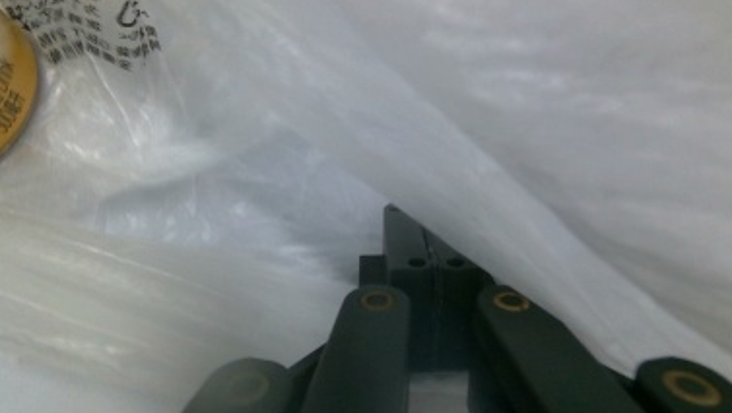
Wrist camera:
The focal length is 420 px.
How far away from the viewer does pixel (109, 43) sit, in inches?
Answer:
About 3.9 in.
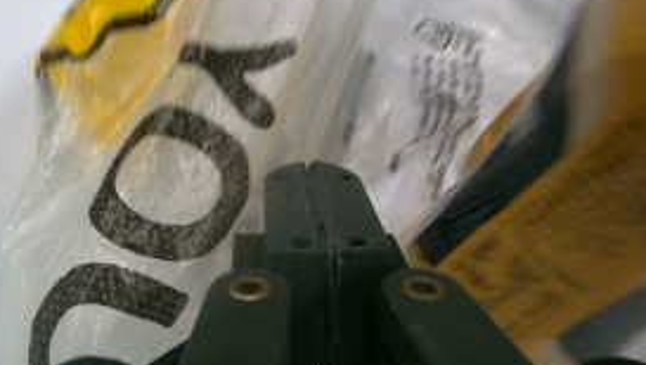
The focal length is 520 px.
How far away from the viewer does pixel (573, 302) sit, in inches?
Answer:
About 4.2 in.
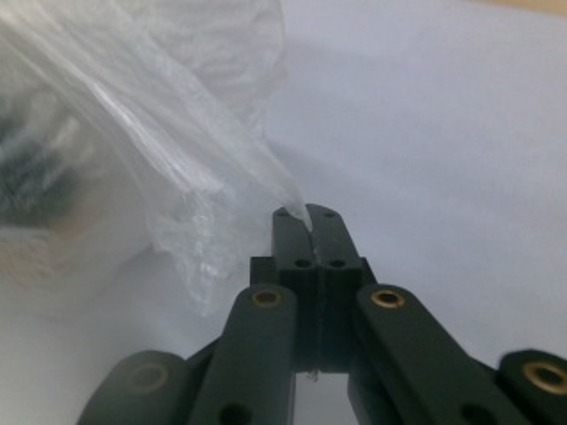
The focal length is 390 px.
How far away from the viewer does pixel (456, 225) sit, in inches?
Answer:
About 7.2 in.
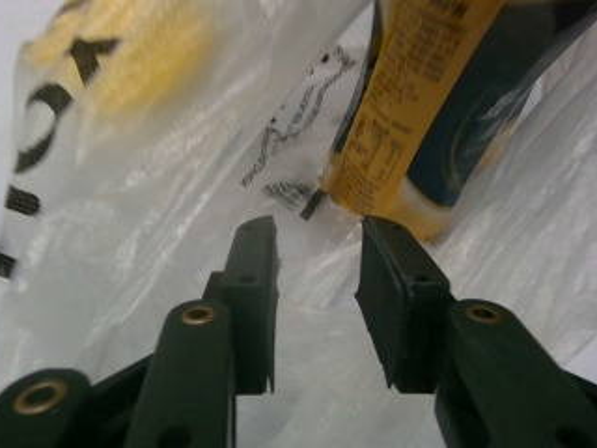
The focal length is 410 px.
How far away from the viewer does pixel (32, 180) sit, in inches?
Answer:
About 6.9 in.
